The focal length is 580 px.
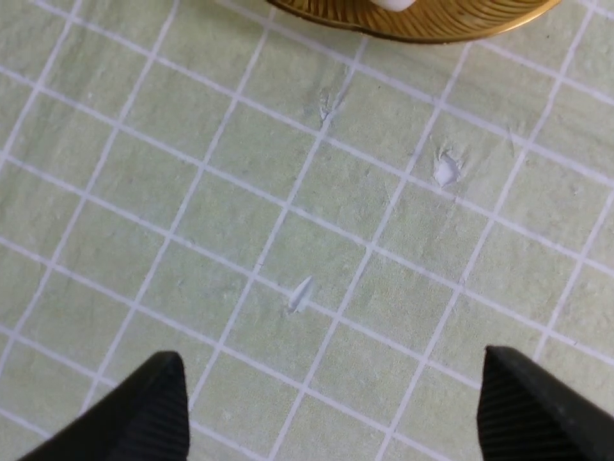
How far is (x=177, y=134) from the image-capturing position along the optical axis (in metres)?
0.31

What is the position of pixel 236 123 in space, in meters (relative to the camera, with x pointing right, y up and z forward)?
(-0.037, 0.056, 0.305)

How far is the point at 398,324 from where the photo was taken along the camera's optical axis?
0.29 meters

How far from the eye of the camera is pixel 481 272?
29.4 centimetres

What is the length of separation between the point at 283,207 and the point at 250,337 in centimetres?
6.9

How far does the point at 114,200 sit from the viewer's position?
305 millimetres

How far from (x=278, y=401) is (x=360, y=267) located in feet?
0.26

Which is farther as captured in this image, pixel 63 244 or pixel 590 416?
pixel 63 244

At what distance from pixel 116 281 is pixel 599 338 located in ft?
0.81

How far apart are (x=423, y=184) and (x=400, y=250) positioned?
3.6 centimetres

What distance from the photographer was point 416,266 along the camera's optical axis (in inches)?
11.66

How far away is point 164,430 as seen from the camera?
0.10 m

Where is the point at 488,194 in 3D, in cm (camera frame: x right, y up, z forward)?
(9.3, 1.8, 29.7)

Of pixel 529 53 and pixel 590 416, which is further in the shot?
pixel 529 53

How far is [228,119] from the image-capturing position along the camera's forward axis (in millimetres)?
305

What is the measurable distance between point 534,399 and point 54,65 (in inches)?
11.76

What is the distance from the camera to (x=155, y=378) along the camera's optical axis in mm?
102

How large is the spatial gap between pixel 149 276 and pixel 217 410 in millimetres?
78

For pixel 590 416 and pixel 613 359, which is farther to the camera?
pixel 613 359

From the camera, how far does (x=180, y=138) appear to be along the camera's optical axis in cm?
30.6

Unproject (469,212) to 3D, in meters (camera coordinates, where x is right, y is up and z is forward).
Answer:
(0.083, 0.009, 0.296)
